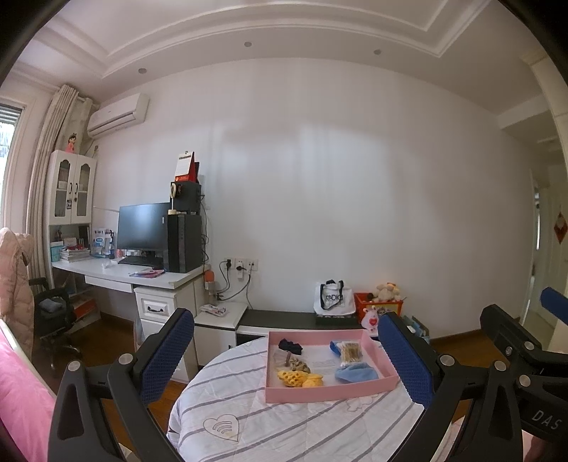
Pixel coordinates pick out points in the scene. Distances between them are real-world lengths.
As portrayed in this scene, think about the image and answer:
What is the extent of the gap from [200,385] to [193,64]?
2.901 m

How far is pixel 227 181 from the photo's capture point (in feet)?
6.320

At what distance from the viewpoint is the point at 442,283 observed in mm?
1815

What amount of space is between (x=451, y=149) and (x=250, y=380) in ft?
8.380

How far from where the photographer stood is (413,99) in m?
1.665

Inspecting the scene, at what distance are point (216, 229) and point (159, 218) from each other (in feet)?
1.850

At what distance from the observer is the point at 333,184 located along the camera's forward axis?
1837 mm

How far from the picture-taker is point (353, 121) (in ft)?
5.775

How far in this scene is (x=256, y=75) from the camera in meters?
1.804

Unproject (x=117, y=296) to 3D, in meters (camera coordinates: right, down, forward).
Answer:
(-1.971, 0.586, 2.124)

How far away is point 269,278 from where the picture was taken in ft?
6.429

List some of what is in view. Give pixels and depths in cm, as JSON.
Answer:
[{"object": "orange toy box", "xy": [381, 305], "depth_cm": 167.3}, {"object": "white tote bag", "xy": [333, 297], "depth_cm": 180.9}, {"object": "white desk", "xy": [142, 277], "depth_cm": 141.1}, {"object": "black flat computer monitor", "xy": [143, 226], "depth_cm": 188.6}]

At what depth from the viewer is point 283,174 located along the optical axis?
1.871 meters

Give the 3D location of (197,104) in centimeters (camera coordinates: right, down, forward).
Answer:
(-87.8, -148.9, 188.9)

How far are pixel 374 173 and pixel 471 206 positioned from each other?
1188 mm
